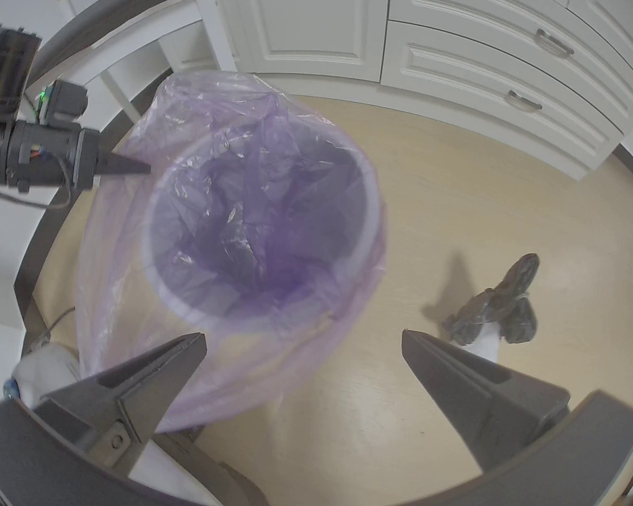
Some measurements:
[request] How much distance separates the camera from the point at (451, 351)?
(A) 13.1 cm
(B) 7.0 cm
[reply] (B) 7.0 cm
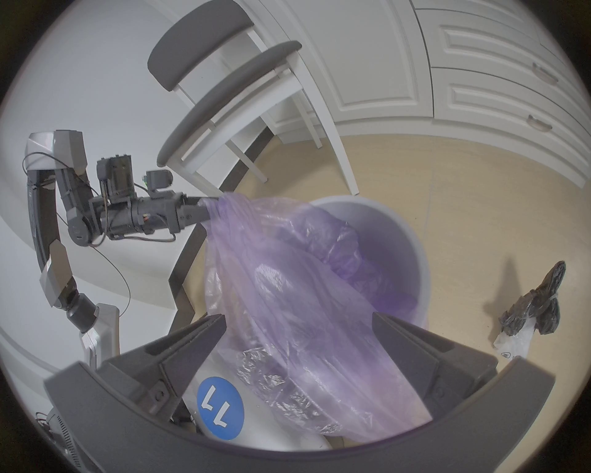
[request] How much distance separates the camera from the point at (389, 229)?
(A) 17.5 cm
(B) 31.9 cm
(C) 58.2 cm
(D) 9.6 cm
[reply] (A) 17.5 cm
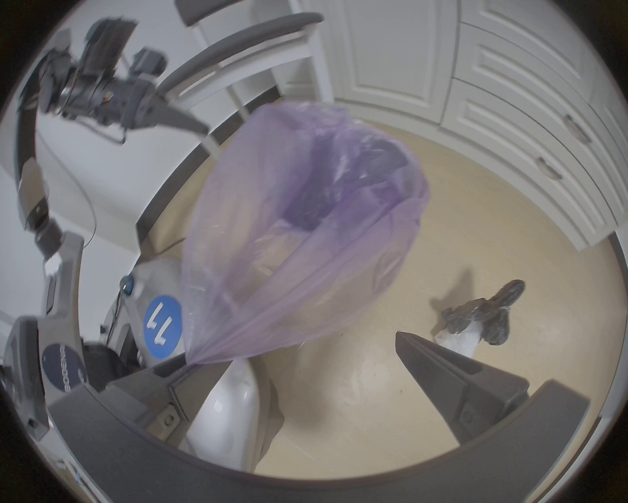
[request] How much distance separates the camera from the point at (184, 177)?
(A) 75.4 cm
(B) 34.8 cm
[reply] (A) 75.4 cm
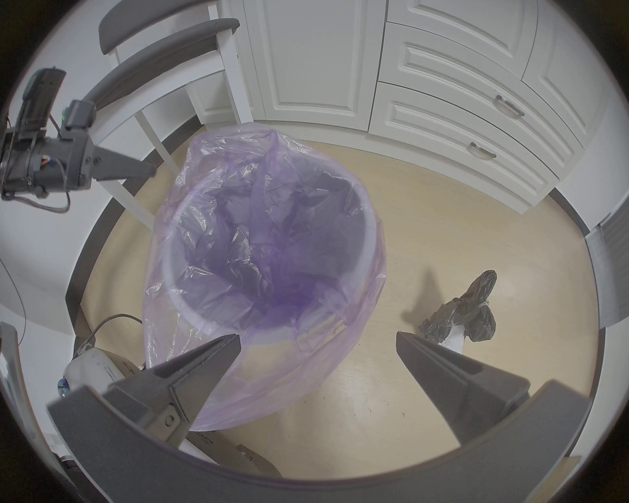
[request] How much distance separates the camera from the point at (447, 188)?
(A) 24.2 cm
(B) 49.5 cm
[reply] (B) 49.5 cm
